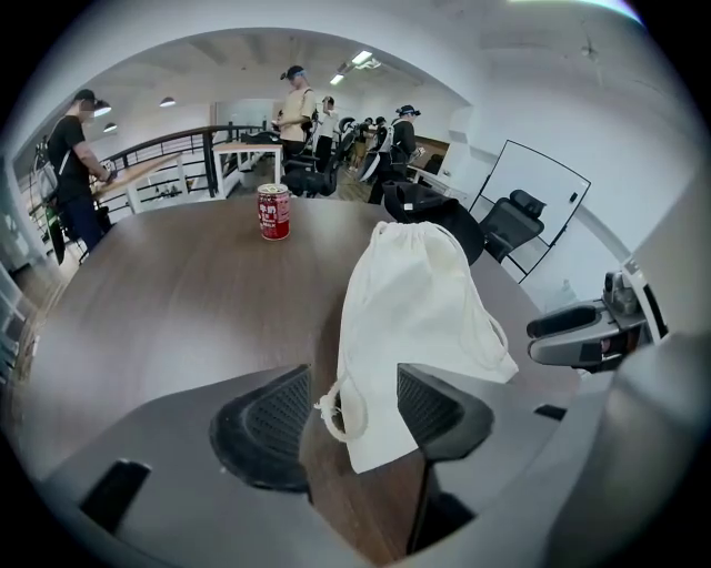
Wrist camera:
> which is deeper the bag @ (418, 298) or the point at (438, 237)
the point at (438, 237)
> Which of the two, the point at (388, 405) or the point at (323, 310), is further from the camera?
the point at (323, 310)
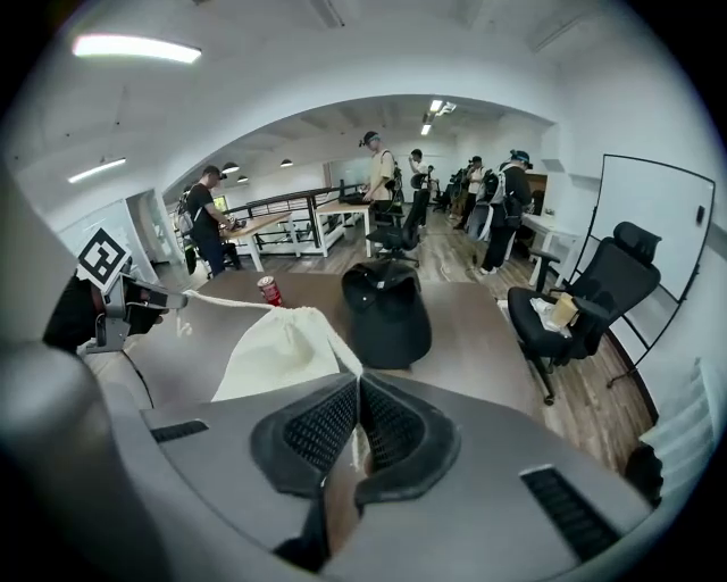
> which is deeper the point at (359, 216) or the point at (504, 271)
the point at (359, 216)
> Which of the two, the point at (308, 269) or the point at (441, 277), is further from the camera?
the point at (308, 269)
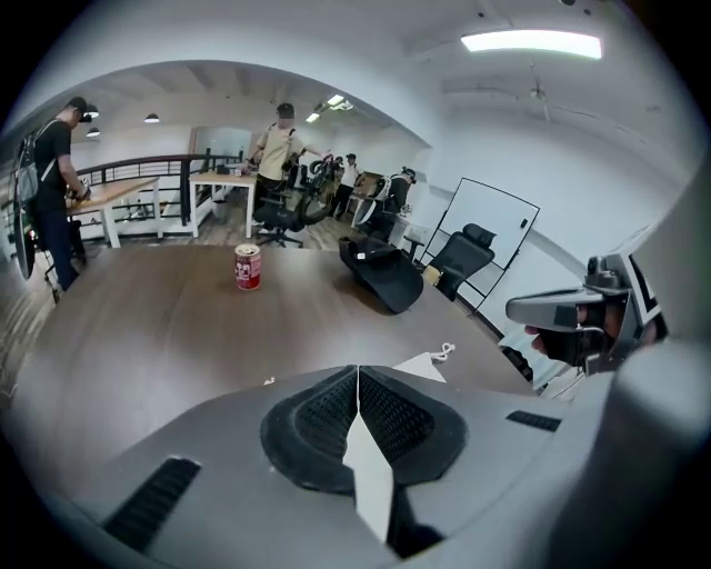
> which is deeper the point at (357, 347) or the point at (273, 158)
the point at (273, 158)
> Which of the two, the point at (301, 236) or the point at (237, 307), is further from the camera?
the point at (301, 236)
